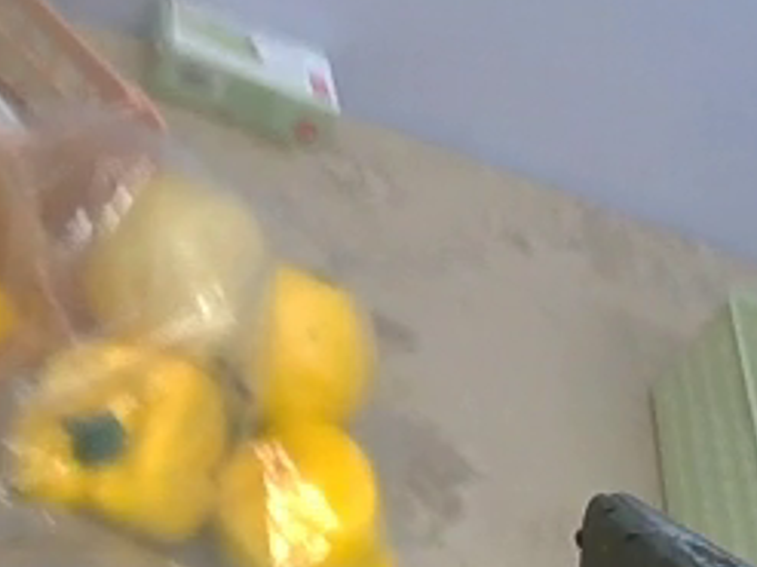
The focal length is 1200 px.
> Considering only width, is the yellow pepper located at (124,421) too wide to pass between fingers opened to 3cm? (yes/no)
Yes.
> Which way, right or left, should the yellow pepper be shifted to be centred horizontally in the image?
Right.
